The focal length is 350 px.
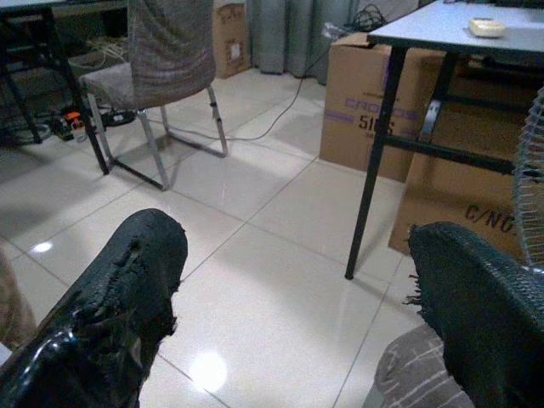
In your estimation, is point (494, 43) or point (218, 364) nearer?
point (494, 43)

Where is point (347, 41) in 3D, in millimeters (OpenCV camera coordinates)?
(296, -620, 1347)

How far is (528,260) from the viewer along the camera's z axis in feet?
1.413

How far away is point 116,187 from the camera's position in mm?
1500

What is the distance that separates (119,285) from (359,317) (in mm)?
974

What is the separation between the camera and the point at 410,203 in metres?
1.028

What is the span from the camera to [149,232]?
84mm

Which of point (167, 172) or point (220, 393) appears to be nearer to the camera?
point (220, 393)

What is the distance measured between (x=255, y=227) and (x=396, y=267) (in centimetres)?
49.5

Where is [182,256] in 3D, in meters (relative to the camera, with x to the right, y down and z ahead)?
(-0.025, 0.016, 0.099)

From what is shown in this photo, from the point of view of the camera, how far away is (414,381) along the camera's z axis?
419mm

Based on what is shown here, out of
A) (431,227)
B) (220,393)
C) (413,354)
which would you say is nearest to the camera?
(431,227)

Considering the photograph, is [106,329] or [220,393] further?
[220,393]

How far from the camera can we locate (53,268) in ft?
3.710

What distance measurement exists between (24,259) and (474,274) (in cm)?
141.3

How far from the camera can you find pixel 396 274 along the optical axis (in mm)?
1062

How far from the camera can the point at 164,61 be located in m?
1.204

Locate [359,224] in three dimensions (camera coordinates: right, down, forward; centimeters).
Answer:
(23.6, 6.5, 93.4)

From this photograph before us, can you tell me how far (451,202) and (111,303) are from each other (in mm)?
1022

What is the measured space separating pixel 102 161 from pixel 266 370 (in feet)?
3.880

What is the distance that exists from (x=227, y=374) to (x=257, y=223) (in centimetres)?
55.2

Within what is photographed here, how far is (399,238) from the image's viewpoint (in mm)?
1120

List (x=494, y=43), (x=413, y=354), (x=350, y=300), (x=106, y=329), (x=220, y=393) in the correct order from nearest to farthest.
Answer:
(x=106, y=329) → (x=413, y=354) → (x=494, y=43) → (x=220, y=393) → (x=350, y=300)
